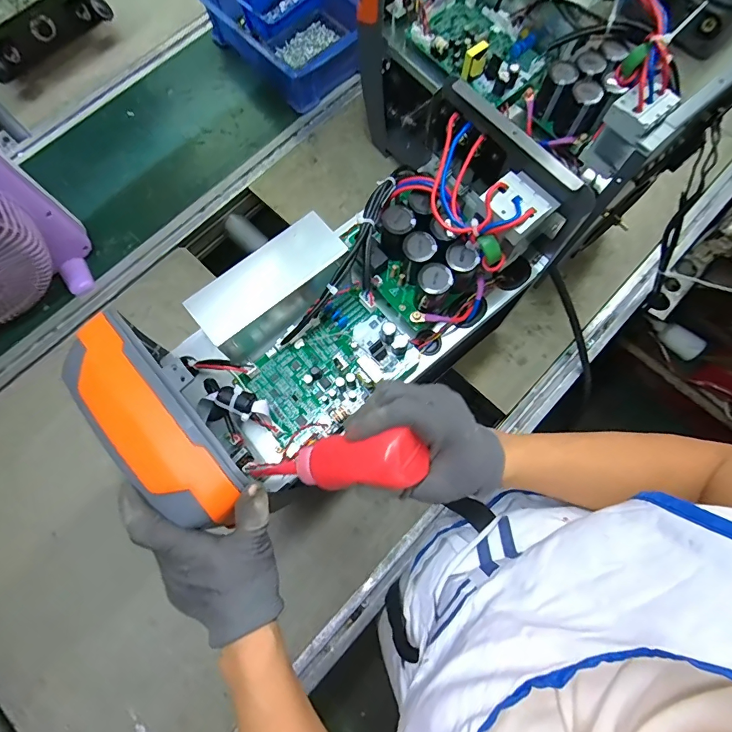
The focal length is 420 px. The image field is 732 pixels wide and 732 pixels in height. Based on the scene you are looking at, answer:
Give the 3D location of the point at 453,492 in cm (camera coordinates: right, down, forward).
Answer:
(6.3, 9.1, 30.6)

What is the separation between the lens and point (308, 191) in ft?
2.508

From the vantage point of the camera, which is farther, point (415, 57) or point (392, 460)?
point (415, 57)

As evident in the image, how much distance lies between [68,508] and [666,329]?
134.9 centimetres

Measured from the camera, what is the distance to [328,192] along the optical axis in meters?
0.765

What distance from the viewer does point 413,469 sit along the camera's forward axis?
28.3 centimetres

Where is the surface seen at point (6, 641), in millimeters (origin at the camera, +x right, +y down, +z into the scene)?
(-479, 367, 565)

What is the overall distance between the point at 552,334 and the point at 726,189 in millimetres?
518

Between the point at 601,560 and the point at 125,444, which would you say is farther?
the point at 125,444

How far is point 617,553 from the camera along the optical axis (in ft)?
0.731

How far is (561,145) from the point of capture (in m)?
0.517

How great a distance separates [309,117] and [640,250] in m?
0.661

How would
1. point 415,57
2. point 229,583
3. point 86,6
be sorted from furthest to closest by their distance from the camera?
1. point 86,6
2. point 415,57
3. point 229,583

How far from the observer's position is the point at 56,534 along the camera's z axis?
615 millimetres

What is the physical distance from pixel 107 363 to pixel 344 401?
8.24 inches

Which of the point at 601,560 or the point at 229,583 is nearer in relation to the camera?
the point at 601,560

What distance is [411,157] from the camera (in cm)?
75.1

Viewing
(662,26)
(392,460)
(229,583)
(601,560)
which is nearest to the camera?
(601,560)

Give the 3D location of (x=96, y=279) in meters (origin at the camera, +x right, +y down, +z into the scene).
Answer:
(-0.463, -0.149, 0.727)

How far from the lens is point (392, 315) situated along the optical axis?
483mm

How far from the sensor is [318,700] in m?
1.165

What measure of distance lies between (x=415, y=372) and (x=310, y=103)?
0.632 meters

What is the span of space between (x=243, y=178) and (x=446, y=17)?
0.404 meters
